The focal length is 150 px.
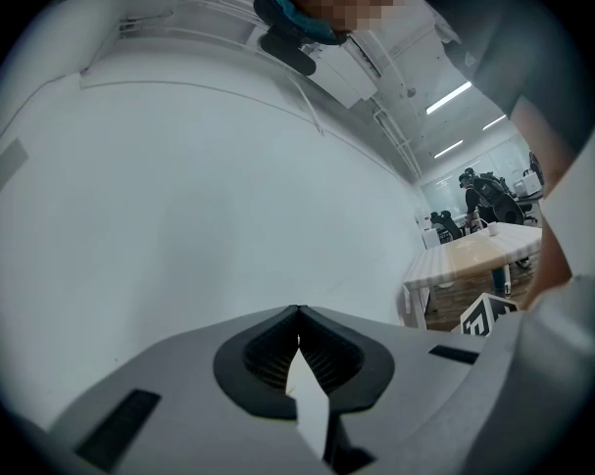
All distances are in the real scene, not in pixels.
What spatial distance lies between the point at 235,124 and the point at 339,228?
0.73m

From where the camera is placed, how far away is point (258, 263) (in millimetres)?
439

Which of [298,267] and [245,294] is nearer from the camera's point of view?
[245,294]

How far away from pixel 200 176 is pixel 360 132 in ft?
9.04

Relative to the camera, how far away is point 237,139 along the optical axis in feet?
1.79

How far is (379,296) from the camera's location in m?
0.78

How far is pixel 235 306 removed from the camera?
362 millimetres

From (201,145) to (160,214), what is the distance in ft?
1.02

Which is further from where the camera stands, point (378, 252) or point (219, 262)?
point (378, 252)

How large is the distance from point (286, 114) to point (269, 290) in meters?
1.14

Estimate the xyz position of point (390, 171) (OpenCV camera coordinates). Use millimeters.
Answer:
(1766, -1238, 2387)

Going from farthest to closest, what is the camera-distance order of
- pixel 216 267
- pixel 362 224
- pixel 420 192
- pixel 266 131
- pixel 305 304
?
1. pixel 420 192
2. pixel 362 224
3. pixel 266 131
4. pixel 305 304
5. pixel 216 267

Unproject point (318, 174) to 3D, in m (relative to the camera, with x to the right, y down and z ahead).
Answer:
(0.118, -0.359, 0.799)

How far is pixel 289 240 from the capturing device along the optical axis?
0.54 m

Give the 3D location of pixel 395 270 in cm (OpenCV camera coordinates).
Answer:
(76.3, 26.4, 102.1)

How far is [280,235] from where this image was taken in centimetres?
52.1

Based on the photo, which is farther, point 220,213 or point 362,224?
point 362,224

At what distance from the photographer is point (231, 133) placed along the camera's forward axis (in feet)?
1.77

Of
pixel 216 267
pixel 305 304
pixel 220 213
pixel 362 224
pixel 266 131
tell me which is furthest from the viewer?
pixel 362 224

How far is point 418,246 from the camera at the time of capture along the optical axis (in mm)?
1812

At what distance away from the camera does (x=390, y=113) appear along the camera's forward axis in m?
2.33

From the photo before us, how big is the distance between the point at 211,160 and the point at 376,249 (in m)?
1.03

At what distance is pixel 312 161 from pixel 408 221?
188.0 cm
